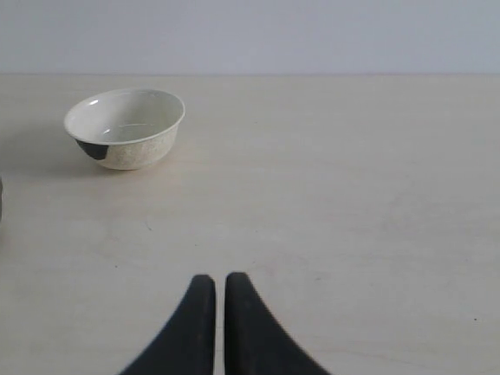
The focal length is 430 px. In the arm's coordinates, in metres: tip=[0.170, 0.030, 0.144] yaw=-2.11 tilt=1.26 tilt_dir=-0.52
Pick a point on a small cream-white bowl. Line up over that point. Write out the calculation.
Small cream-white bowl: at (125, 129)
Spot straight below the gripper: below the picture
Offset right in the picture ≈ -0.117 m
Offset up in the picture ≈ 0.365 m
Picture right, in the arm's axes = (cos(yaw), sin(yaw)) = (cos(-2.11), sin(-2.11)) = (-0.513, -0.858)
Picture up, in the arm's axes = (-sin(yaw), cos(yaw)) = (0.858, -0.513)
Move = offset right × picture right + offset up × picture up = -0.117 × (-0.513, -0.858) + 0.365 × (0.858, -0.513) = (0.373, -0.087) m
Goal = tip + move = (0.170, 0.030) + (0.373, -0.087) = (0.543, -0.057) m
Distance to move = √(0.373² + (-0.087)²) = 0.383 m
Lined up to begin with (within 0.02 m)? 0.383 ≥ 0.02, so no
